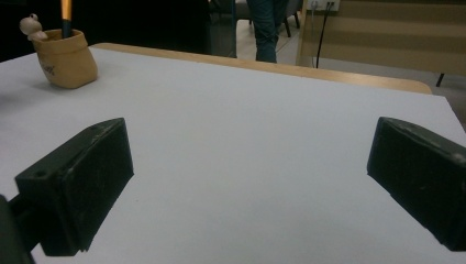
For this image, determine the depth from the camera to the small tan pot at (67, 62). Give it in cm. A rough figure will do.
37
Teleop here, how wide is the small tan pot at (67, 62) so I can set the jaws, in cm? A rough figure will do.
8
